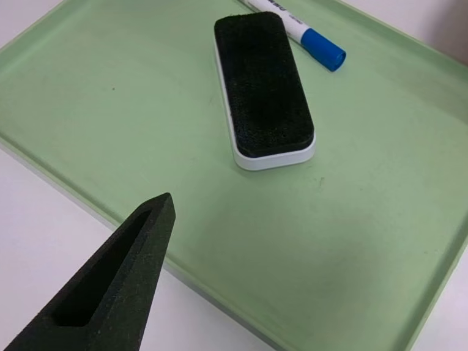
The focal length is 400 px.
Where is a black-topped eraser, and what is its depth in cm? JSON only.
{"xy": [269, 117], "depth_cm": 27.4}
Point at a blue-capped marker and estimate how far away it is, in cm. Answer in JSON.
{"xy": [328, 54], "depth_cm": 32.1}
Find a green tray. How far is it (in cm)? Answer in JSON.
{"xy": [318, 243], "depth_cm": 27.6}
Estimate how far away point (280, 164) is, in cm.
28.7
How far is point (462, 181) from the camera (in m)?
0.297
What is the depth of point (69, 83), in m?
0.319
